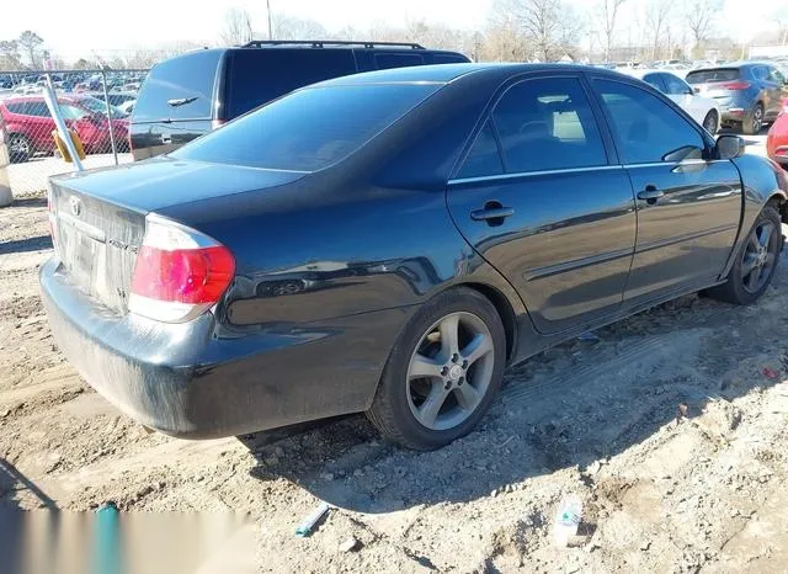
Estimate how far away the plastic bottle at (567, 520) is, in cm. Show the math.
Opposite edges: (572, 494), (563, 546)
Actual size ≈ 20.2 cm
Size in the image = √((572 − 563)² + (546 − 494)²) = 53 px
Focal length ≈ 700 px
Distance from the camera = focal length × actual size / size in the image = 700 × 20.2 / 53 = 266.8 cm
